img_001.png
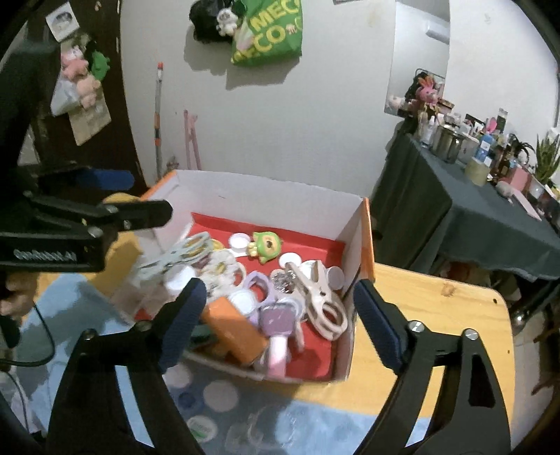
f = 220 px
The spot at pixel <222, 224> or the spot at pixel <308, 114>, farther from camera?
spot at pixel <308, 114>

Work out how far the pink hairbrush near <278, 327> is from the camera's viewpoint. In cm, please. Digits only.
18.9

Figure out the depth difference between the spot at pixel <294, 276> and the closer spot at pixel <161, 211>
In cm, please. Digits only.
13.1

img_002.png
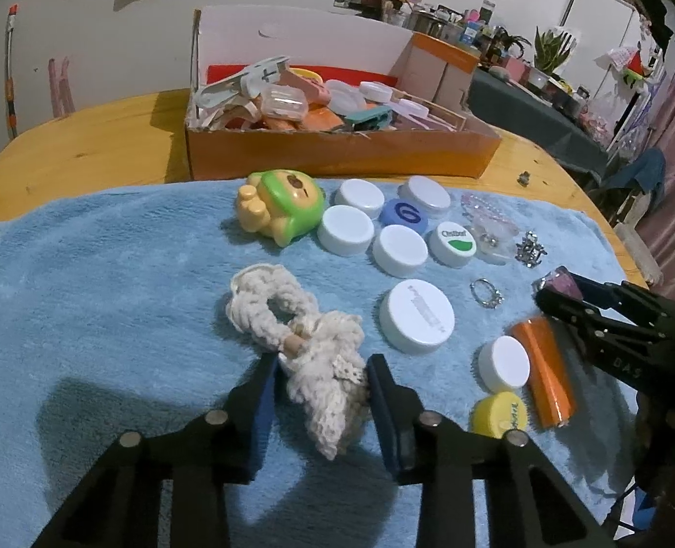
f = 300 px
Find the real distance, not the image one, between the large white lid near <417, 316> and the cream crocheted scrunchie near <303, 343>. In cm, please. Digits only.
5.9

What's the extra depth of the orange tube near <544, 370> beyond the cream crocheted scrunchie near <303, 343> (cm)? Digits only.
2.2

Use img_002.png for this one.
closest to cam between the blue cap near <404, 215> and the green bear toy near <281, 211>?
green bear toy

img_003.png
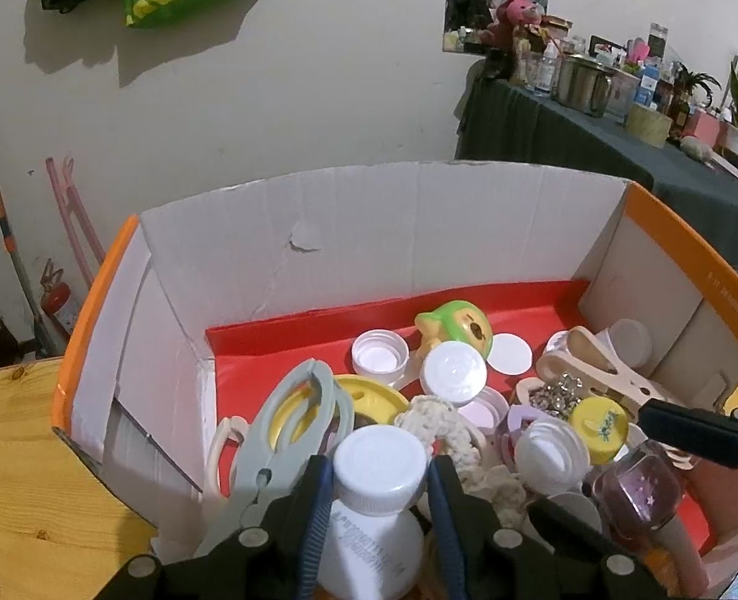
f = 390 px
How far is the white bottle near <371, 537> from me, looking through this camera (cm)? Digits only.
10.2

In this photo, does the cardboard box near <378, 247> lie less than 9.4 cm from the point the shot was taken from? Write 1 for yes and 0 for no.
0

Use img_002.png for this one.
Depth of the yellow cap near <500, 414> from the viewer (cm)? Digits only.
11.7

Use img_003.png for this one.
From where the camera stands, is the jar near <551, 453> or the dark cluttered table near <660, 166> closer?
jar

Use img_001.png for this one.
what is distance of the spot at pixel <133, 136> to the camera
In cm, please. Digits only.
134.8

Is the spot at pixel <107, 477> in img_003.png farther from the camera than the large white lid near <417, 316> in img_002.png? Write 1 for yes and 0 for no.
0

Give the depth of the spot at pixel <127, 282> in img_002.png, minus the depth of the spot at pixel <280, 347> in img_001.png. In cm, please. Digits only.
-5.1

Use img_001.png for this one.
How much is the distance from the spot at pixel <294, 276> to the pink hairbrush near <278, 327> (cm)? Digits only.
8.0

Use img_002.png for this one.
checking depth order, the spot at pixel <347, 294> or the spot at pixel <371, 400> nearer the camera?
spot at pixel <371, 400>

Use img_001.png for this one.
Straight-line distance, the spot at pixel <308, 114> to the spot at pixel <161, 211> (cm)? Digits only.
104.1

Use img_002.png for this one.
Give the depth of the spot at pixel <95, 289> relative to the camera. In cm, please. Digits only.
11.8

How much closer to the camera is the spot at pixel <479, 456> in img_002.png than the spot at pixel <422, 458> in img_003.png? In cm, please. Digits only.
4.9

